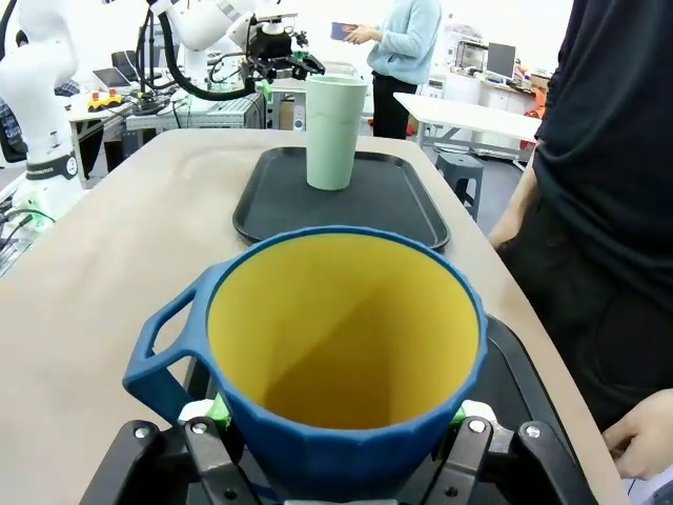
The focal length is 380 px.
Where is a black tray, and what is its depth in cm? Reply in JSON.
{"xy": [386, 199], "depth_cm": 54.9}
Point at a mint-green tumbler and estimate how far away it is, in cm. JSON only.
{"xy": [334, 99], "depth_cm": 47.0}
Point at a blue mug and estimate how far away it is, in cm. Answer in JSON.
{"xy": [338, 337], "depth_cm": 14.4}
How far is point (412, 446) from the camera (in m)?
0.079
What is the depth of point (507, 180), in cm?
344.1
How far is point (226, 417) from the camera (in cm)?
10.0
